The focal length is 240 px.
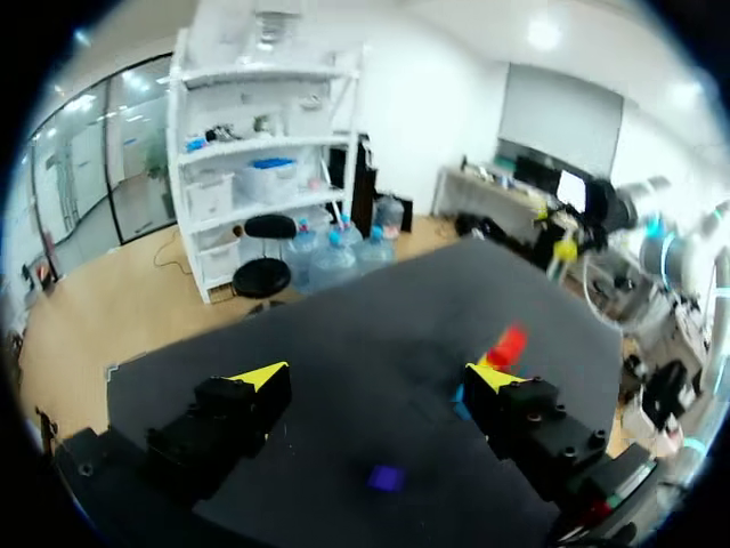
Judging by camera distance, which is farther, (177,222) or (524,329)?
(177,222)

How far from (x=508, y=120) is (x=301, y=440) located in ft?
11.37

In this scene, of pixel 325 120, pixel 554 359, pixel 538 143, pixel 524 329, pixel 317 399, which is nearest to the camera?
pixel 317 399

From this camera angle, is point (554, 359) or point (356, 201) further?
point (356, 201)

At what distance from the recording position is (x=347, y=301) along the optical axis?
1.565 ft

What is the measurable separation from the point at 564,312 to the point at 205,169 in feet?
6.70

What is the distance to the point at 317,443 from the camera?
0.25 m

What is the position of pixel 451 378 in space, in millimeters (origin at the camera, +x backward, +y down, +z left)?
(-354, 161, -123)

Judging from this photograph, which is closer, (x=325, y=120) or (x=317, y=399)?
(x=317, y=399)

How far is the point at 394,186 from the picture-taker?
234.3 centimetres

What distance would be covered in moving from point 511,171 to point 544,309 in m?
2.72

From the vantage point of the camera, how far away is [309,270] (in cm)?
135.5

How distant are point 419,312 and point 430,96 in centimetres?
239.3

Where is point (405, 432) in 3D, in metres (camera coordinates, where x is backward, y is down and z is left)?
(-0.276, 0.207, -0.040)

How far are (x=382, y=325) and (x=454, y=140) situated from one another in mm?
2675

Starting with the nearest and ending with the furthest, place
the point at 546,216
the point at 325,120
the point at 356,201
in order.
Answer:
the point at 546,216 → the point at 325,120 → the point at 356,201

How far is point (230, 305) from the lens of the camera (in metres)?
1.38

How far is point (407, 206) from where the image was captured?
2191 mm

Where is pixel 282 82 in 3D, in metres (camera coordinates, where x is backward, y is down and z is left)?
(-1.183, -1.396, 0.664)

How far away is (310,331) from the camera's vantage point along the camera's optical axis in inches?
15.84

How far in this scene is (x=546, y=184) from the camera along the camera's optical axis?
195.5cm

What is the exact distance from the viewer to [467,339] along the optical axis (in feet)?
1.40

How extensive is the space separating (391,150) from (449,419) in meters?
2.28
